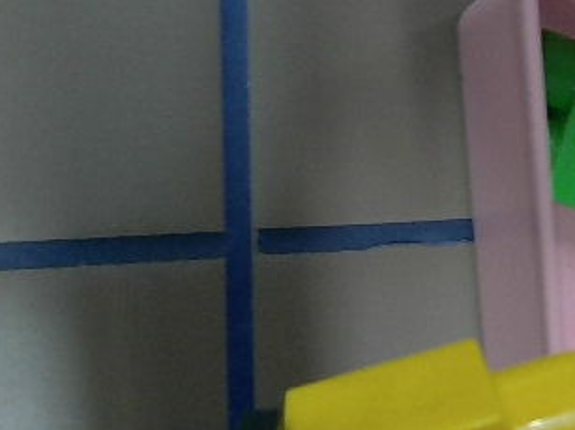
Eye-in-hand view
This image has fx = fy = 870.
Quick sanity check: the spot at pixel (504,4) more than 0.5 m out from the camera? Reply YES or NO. NO
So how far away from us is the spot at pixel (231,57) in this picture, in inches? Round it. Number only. 13
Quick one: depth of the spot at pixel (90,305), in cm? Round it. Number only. 34
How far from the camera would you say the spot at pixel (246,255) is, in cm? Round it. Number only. 34
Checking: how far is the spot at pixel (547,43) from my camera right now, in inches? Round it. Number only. 12
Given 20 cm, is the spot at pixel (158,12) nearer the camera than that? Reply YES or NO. NO
